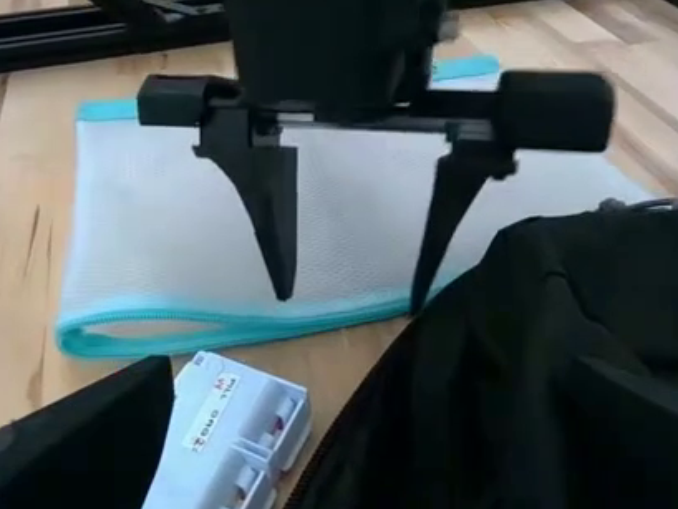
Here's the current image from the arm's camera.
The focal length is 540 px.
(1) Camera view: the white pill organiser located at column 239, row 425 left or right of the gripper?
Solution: left
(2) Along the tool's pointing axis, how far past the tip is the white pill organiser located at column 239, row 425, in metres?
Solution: 0.076 metres
